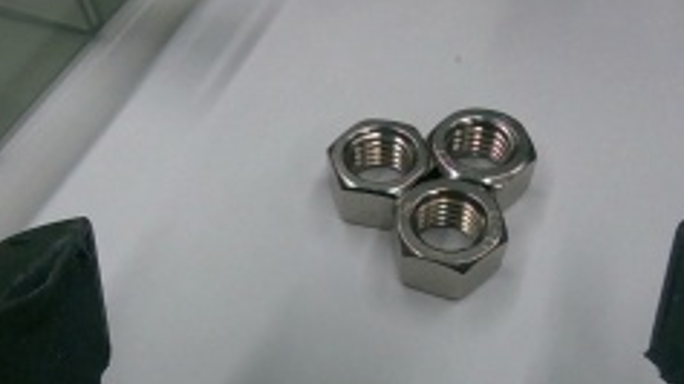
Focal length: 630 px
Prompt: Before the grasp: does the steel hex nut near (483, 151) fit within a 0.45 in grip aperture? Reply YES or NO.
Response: NO

